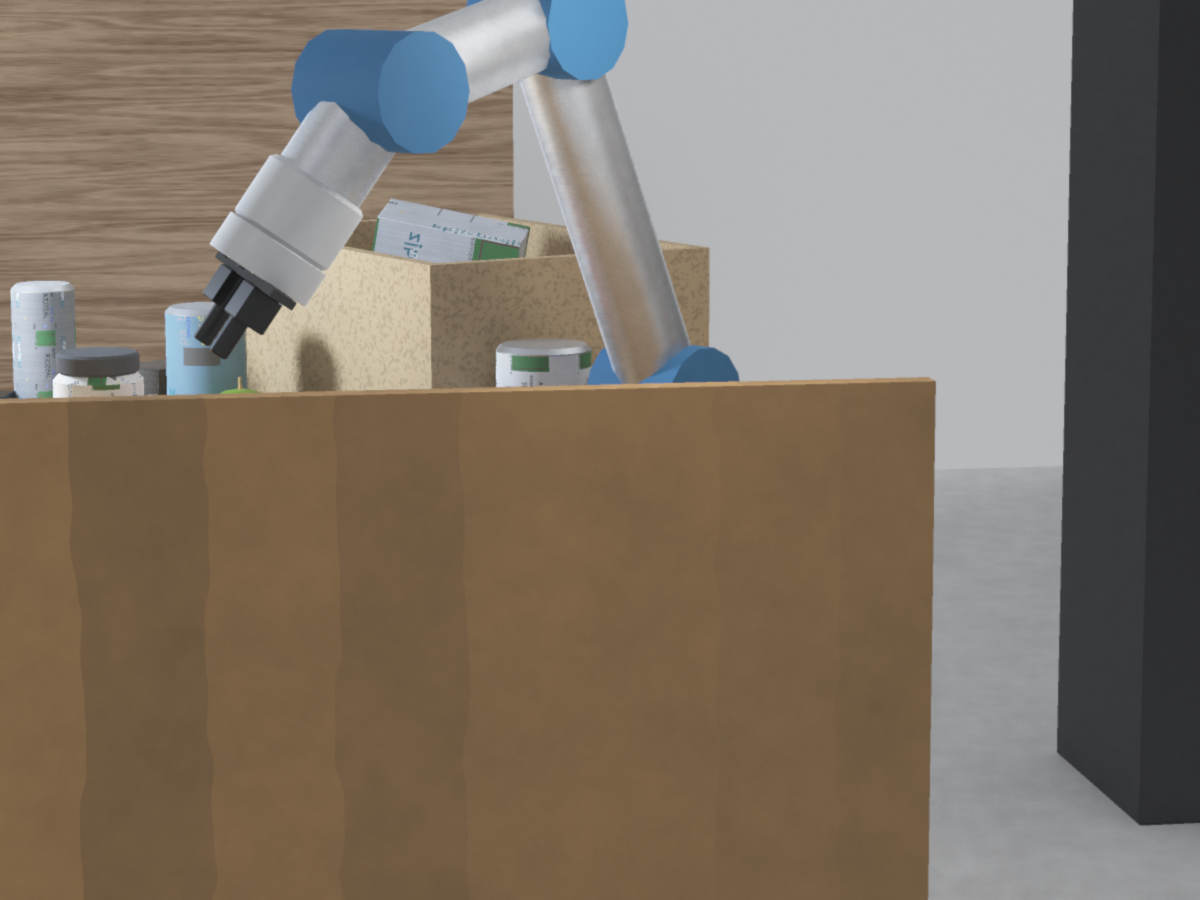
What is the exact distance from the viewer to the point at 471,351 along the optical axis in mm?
2459

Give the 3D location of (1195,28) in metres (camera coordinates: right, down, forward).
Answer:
(0.803, -0.568, 4.210)

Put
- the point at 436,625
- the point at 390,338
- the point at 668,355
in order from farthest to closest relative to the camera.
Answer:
the point at 390,338
the point at 668,355
the point at 436,625

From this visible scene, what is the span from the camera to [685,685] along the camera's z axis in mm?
2075

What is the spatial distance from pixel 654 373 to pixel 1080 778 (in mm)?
2543

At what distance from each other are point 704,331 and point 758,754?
56.8 centimetres

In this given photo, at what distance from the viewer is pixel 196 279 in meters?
4.056

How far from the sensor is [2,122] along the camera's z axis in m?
3.987

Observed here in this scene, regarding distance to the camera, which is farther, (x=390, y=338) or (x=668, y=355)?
(x=390, y=338)

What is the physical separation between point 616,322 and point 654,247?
60 millimetres

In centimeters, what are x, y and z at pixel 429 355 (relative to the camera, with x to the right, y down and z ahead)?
(-13.3, -7.4, 244.3)

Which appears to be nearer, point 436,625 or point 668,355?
point 436,625

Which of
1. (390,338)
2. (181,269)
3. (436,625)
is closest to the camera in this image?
(436,625)

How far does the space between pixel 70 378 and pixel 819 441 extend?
55.9 centimetres

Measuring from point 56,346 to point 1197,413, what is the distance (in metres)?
2.108

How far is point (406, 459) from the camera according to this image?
79.67 inches

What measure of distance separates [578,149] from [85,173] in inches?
77.24

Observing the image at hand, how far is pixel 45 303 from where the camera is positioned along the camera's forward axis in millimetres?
2614

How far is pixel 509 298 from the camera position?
2471mm

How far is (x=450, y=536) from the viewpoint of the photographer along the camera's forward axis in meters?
2.036

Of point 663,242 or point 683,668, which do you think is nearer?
point 683,668

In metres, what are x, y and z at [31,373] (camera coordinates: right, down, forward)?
(-0.477, -0.064, 2.623)

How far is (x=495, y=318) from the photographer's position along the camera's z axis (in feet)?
8.093
